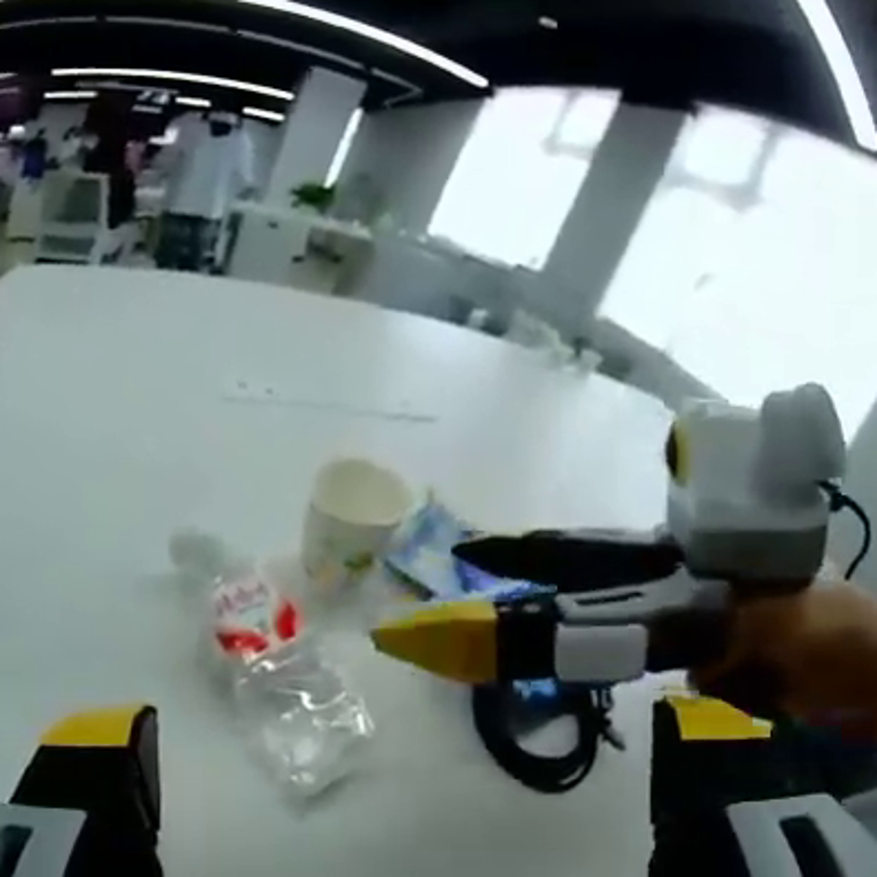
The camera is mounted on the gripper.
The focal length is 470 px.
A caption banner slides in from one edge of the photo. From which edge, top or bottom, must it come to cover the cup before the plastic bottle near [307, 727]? top
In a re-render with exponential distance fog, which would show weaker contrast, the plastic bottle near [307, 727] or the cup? the cup
